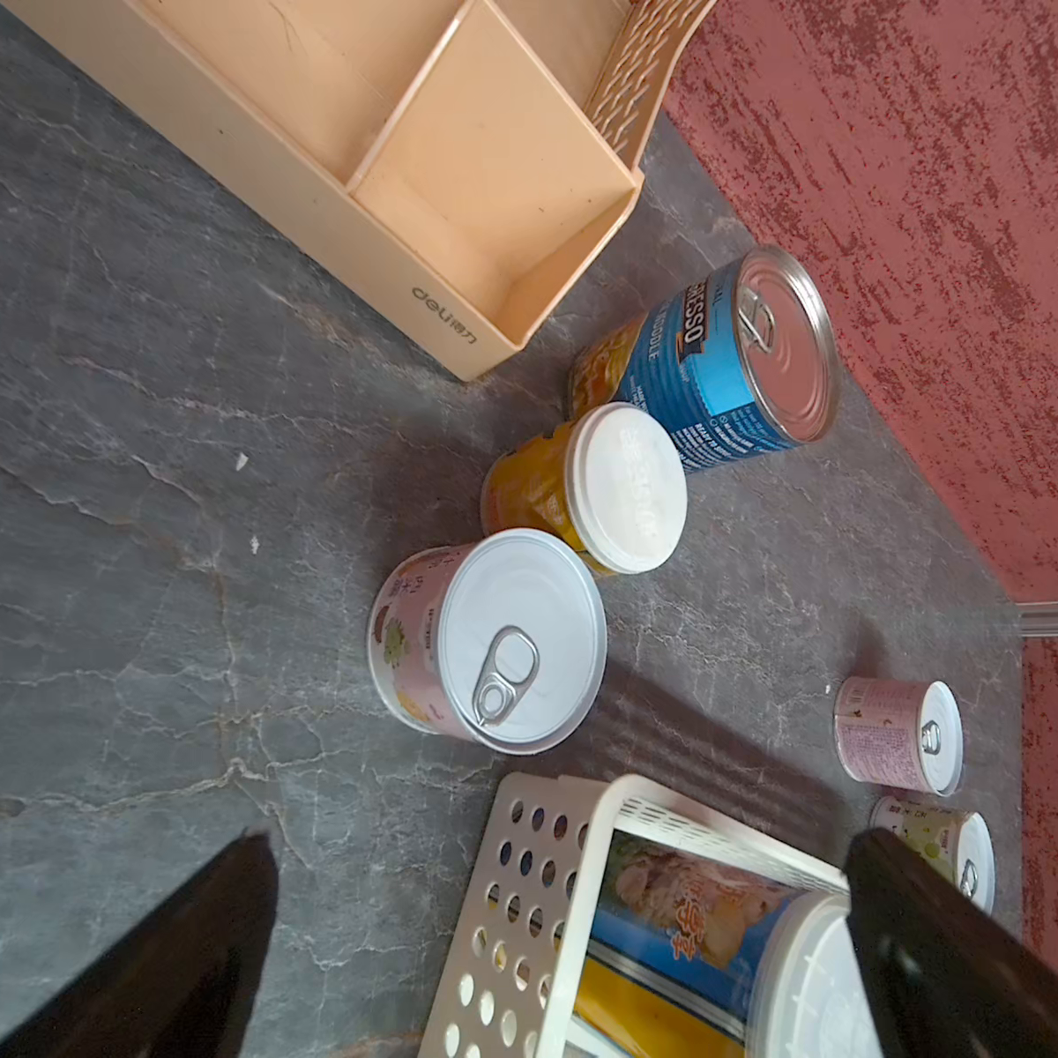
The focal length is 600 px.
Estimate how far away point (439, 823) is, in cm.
24.9
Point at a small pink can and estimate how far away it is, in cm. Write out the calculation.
Pixel: (898, 721)
Endpoints: (835, 733), (963, 740)
Size in the image = sqrt((963 - 835)^2 + (740 - 733)^2) = 128 px
Real size ≈ 9.7 cm
Distance = focal length * real size / size in the image = 600 * 9.7 / 128 = 45.5 cm
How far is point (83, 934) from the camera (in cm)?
17.5
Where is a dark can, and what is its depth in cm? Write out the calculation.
Pixel: (728, 358)
Endpoints: (665, 301), (753, 455)
Size in the image = sqrt((753 - 665)^2 + (455 - 301)^2) = 177 px
Real size ≈ 7.8 cm
Distance = focal length * real size / size in the image = 600 * 7.8 / 177 = 26.4 cm
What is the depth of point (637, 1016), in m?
0.182
